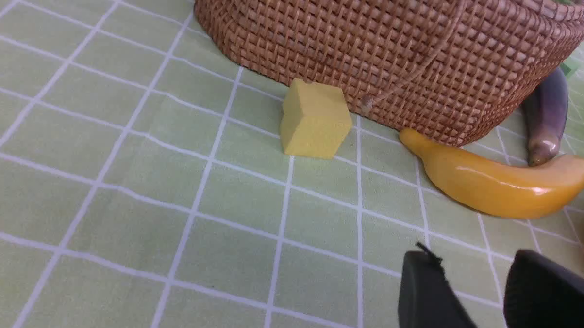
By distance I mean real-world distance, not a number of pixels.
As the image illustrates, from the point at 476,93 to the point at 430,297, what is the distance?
245 millimetres

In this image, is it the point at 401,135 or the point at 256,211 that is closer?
the point at 256,211

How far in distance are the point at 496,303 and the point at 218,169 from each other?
0.187 meters

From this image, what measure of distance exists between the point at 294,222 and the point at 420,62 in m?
0.139

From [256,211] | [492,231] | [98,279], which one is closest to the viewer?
[98,279]

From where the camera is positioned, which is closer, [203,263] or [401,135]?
[203,263]

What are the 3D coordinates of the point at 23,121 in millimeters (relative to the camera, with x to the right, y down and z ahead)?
(-133, -21, 222)

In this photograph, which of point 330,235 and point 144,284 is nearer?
point 144,284

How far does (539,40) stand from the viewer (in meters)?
0.271

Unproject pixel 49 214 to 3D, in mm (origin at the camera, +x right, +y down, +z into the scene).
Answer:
(-106, 22, 195)

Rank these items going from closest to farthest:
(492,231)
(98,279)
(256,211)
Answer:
1. (98,279)
2. (256,211)
3. (492,231)

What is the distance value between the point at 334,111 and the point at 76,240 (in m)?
0.155

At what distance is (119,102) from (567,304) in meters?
0.237

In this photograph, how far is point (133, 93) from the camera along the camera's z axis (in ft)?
0.870

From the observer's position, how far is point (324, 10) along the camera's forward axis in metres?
0.280

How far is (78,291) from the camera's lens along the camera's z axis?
178 mm

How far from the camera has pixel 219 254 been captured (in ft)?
0.704

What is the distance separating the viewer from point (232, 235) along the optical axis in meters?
0.225

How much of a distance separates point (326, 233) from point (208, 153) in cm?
8.2

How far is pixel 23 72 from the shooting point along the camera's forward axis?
24.4cm

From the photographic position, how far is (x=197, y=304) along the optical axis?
19.3 centimetres

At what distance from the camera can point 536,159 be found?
1.232ft

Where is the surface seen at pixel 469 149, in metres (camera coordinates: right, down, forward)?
(0.147, -0.012, 0.363)
